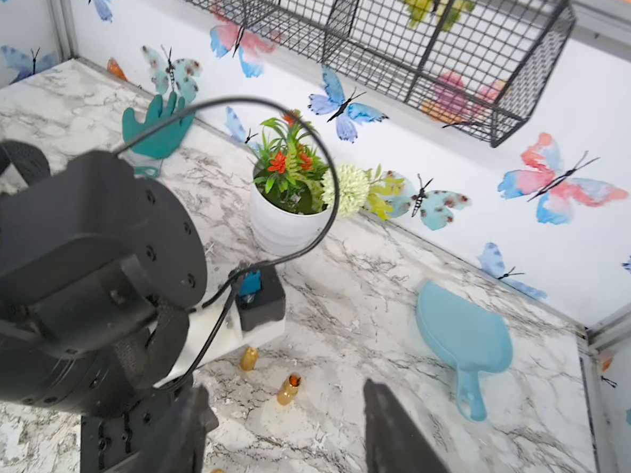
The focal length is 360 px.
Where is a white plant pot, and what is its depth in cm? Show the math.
Pixel: (285, 231)
Endpoints: (250, 214), (315, 236)
Apparent span = √((315 - 250)² + (236 - 214)²) = 69 px
Physical span ≈ 9.8 cm
Depth = focal length × physical span / apparent span = 360 × 9.8 / 69 = 51.1 cm
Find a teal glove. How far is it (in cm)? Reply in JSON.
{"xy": [160, 144], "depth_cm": 65.6}
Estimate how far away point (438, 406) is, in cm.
46.9
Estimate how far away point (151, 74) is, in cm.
76.9
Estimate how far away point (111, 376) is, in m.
0.186
